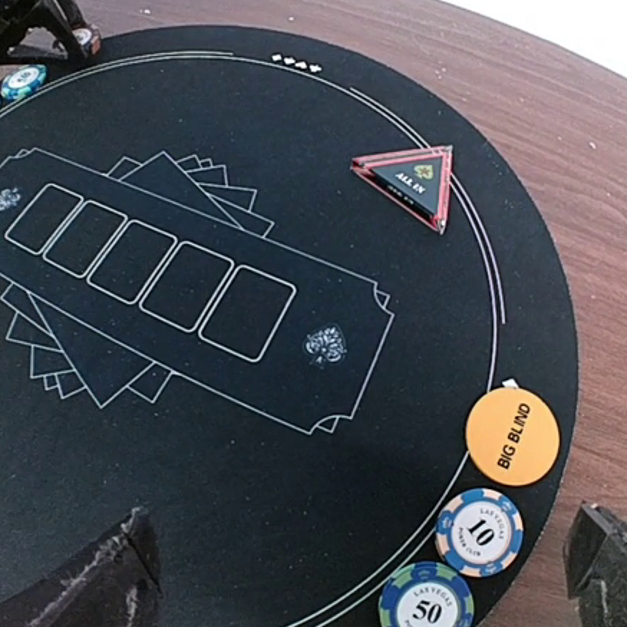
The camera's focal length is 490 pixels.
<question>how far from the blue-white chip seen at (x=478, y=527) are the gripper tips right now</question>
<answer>about 0.119 m</answer>
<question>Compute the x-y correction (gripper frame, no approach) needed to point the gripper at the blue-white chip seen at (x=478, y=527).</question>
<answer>0.049 m to the right; 0.084 m down</answer>
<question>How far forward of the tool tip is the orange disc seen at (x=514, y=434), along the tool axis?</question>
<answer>about 0.107 m</answer>
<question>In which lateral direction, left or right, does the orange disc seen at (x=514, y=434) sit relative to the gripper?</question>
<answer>right</answer>
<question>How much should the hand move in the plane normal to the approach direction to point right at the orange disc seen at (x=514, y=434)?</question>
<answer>0.071 m to the right; 0.064 m down</answer>
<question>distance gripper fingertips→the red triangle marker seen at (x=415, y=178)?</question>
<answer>about 0.230 m</answer>
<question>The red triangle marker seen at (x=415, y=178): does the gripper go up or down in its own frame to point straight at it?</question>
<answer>up</answer>
